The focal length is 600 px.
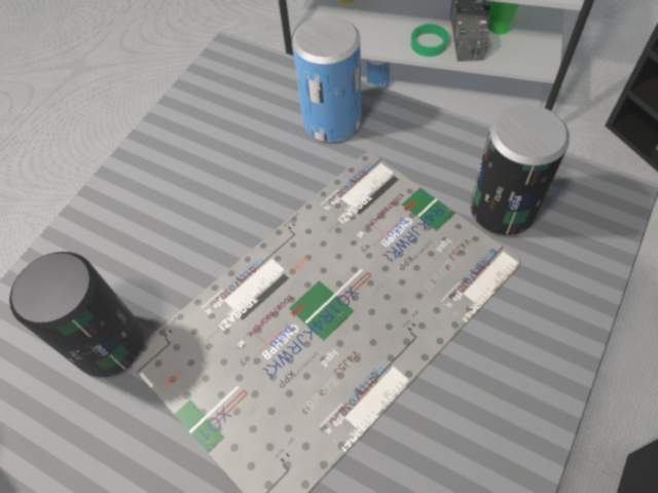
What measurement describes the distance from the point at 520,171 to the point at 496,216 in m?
0.075

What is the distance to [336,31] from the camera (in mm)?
583

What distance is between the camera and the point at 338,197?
2.070 feet

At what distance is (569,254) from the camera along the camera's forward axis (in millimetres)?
586

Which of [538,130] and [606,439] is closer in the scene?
[538,130]

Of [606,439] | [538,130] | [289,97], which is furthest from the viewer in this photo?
[606,439]

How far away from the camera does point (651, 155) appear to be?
1604 millimetres

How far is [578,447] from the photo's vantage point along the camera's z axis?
126.3 cm

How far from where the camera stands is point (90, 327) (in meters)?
0.468

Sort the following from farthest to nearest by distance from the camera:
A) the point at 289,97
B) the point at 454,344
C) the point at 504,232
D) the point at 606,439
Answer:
1. the point at 606,439
2. the point at 289,97
3. the point at 504,232
4. the point at 454,344

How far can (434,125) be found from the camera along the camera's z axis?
0.675 meters

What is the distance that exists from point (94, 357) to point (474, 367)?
327 millimetres

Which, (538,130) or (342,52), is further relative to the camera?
(342,52)

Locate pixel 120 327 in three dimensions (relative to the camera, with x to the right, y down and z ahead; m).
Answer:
(-0.175, 0.068, 0.507)

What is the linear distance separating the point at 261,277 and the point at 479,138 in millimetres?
286

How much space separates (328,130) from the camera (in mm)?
650

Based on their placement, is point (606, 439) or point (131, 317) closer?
point (131, 317)

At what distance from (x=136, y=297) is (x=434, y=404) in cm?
29.9

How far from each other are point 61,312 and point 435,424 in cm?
31.3

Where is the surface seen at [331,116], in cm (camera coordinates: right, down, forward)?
(0.3, -13.6, 63.0)

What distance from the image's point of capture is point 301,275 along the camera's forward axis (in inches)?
23.12

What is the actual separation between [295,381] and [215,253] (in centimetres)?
15.9

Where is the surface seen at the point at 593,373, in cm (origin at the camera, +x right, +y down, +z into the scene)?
(23.1, 11.1, 52.7)
